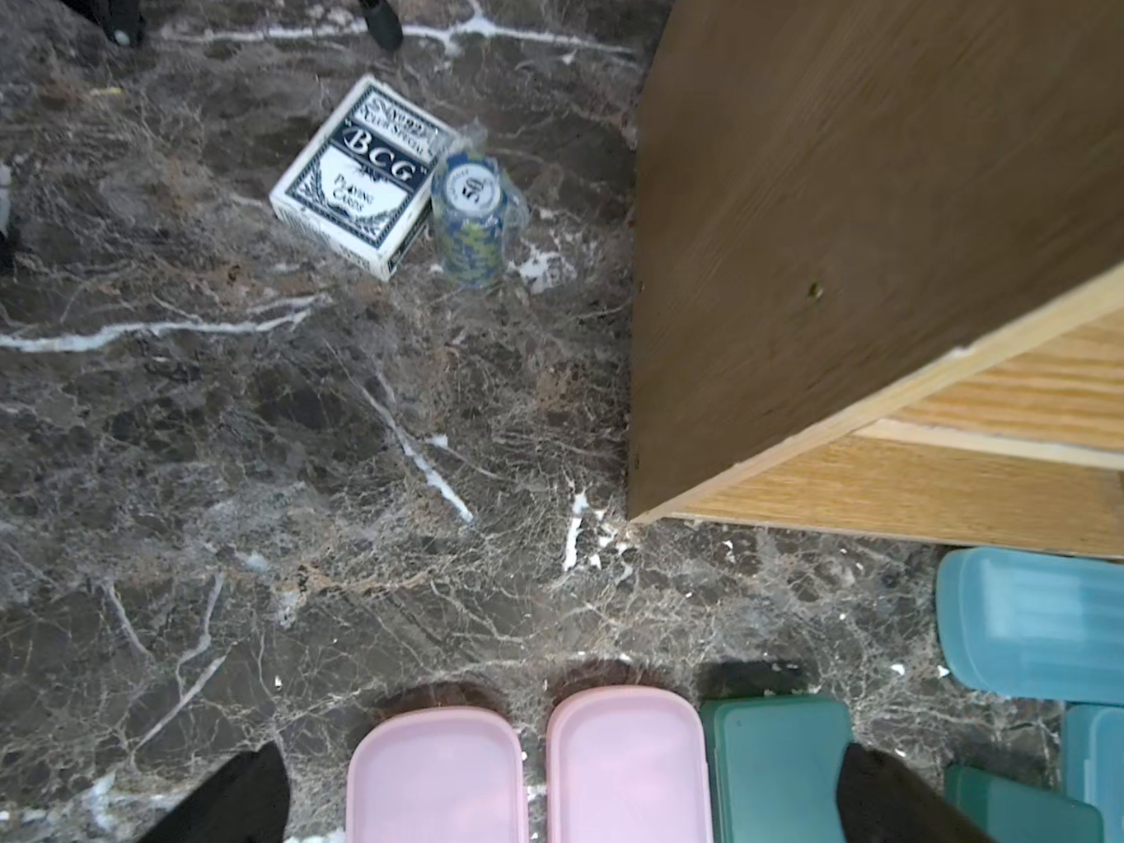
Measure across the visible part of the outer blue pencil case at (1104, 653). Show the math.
Real span ≈ 7.4 cm
Edges: (1099, 703), (1113, 564)
Span in the image = sqrt((1113 - 1099)^2 + (703 - 564)^2) = 140 px
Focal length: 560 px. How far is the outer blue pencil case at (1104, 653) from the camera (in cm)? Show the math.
Distance from the camera = focal length * real span / span in the image = 560 * 7.4 / 140 = 29.6 cm
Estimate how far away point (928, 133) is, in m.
0.11
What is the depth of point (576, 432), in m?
0.31
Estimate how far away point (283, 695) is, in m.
0.25
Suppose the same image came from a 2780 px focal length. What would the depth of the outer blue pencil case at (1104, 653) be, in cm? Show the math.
Distance from the camera = focal length * real span / span in the image = 2780 * 7.4 / 140 = 146.9 cm
